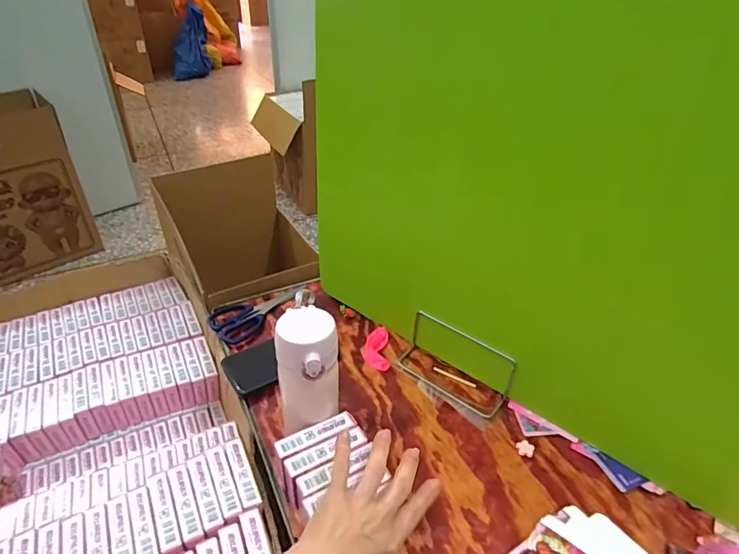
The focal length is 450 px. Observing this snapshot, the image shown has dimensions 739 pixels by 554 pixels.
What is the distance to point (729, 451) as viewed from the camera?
0.509 meters

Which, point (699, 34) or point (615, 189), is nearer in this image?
point (699, 34)

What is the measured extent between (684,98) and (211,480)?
67.2 centimetres

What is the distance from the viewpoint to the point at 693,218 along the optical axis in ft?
1.772

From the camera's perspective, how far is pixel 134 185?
2.193m

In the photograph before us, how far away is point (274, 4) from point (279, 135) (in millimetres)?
622

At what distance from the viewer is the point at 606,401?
0.628 meters

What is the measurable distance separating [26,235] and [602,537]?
2008 millimetres

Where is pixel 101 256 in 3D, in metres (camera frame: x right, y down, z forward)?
(-1.195, -0.090, 1.891)

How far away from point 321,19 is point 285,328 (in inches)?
14.73

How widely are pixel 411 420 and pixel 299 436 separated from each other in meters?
0.166

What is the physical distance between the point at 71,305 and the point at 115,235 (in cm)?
130.7

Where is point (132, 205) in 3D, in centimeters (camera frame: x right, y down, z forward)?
(-121.6, -36.5, 218.5)

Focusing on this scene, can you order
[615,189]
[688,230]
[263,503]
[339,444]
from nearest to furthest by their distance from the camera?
[339,444] → [263,503] → [688,230] → [615,189]

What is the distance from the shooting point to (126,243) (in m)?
1.949

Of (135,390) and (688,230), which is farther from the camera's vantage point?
(135,390)

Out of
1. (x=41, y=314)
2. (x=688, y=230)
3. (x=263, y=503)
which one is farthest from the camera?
(x=41, y=314)

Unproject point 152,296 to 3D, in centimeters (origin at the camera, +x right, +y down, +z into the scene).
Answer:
(-43.0, 3.9, 85.0)

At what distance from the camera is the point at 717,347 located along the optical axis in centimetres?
52.4

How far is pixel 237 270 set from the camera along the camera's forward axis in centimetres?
133.4

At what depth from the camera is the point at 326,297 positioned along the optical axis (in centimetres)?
78.9

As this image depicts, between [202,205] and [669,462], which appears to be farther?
[202,205]

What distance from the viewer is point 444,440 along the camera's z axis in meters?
0.581
